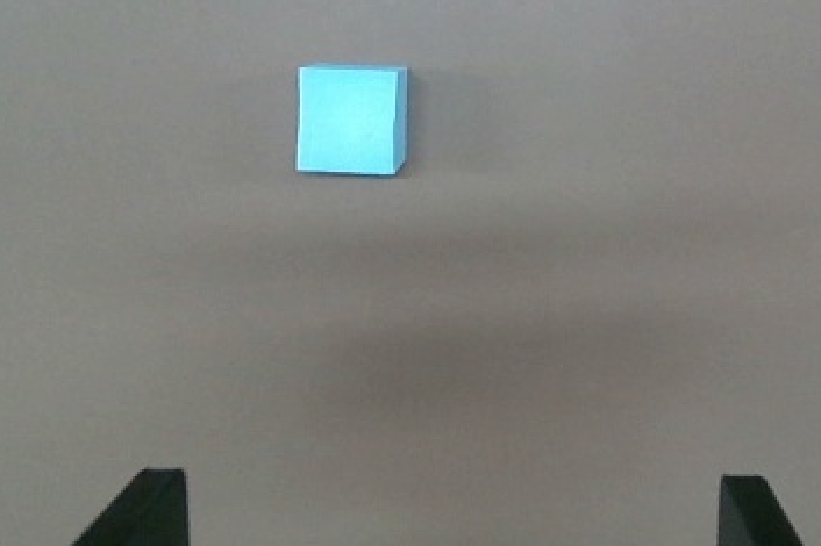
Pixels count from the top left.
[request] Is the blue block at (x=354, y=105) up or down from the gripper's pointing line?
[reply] Shift up.
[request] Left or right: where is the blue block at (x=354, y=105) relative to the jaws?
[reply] Left, that's it.
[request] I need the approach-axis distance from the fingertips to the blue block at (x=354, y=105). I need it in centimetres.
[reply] The blue block at (x=354, y=105): 38.1 centimetres.
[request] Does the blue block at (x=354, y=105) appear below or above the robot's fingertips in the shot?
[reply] In the shot, the blue block at (x=354, y=105) is above the robot's fingertips.
